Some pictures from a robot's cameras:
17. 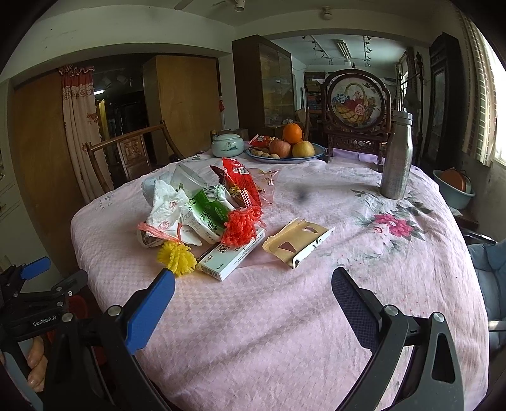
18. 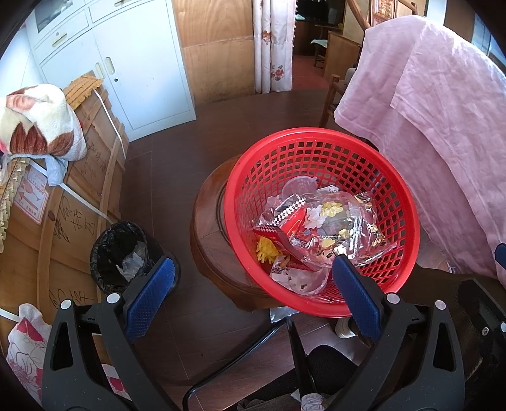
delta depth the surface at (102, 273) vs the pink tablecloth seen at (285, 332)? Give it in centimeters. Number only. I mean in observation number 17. 6.5
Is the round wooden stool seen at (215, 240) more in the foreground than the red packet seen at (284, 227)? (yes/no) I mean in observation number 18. No.
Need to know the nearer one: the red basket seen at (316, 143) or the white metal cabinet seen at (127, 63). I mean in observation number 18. red basket
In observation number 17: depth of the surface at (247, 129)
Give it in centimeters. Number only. 251.2
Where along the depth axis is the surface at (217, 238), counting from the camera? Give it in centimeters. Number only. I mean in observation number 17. 26.3
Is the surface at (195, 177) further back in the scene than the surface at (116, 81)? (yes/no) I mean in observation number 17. No.
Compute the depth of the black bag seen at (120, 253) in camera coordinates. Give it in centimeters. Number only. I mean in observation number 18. 55.8
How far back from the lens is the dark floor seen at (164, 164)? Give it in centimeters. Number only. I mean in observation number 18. 95.2
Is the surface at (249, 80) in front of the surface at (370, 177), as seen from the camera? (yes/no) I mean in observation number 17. No.
